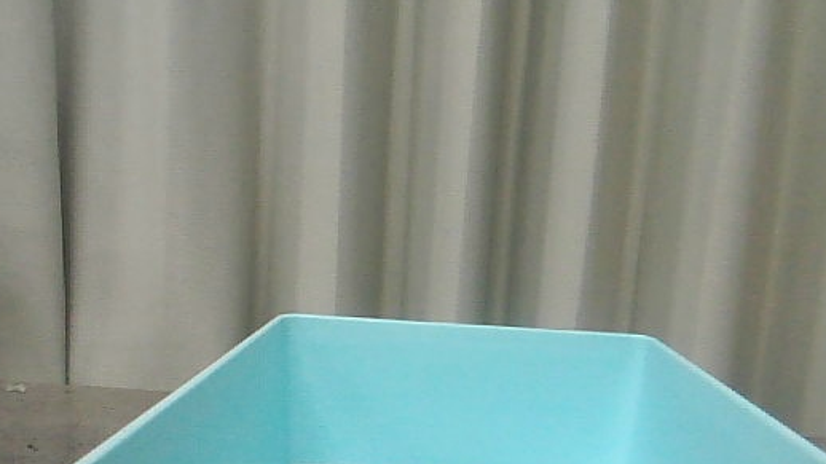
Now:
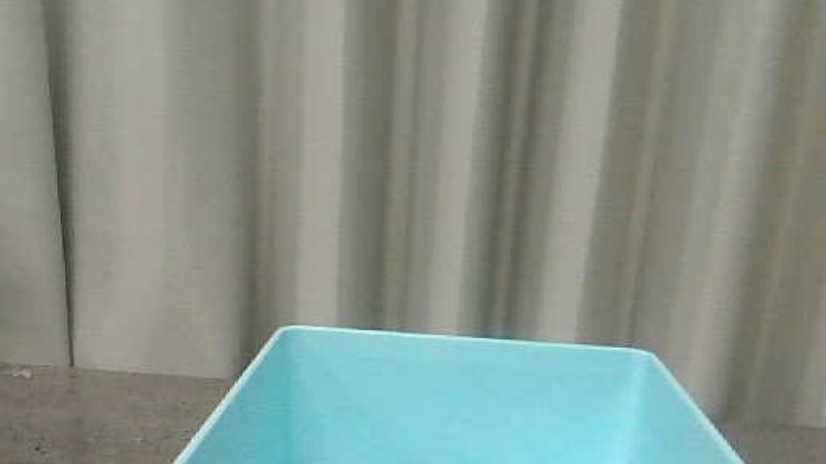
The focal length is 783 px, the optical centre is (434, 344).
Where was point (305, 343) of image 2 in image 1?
[300, 331]
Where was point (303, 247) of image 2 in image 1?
[302, 262]
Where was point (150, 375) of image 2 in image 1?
[146, 391]
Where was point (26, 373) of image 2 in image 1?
[21, 388]
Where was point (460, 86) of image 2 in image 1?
[455, 105]
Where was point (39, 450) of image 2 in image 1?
[31, 449]
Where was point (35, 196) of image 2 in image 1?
[39, 211]
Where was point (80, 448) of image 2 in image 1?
[74, 448]
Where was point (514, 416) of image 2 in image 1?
[514, 404]
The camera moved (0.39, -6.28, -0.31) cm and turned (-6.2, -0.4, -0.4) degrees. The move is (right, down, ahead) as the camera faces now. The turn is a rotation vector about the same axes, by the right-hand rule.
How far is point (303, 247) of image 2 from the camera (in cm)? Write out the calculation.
Match in image 1: (302, 262)
Lens distortion: small
Corrected for the turn = (302, 262) rotated by (6.2, 0.4, 0.4) degrees = (306, 174)
Disparity in y = 174 - 247 = -73 px
Pixels from centre = 174 - 344 = -170 px
Depth = (focal length · move down - pixels from centre · move ahead) / disparity = (783 · (-6.28) - (-170) · (-0.31)) / (-73) = (-4917.24 - 52.7) / (-73) = -4969.94 / (-73) = 68.1 cm
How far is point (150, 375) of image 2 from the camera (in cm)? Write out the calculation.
Match in image 1: (146, 391)
Lens distortion: small
Corrected for the turn = (146, 391) rotated by (6.2, 0.4, 0.4) degrees = (152, 304)
Disparity in y = 304 - 375 = -71 px
Pixels from centre = 304 - 344 = -40 px
Depth = (focal length · move down - pixels from centre · move ahead) / disparity = (783 · (-6.28) - (-40) · (-0.31)) / (-71) = (-4917.24 - 12.4) / (-71) = -4929.64 / (-71) = 69.4 cm
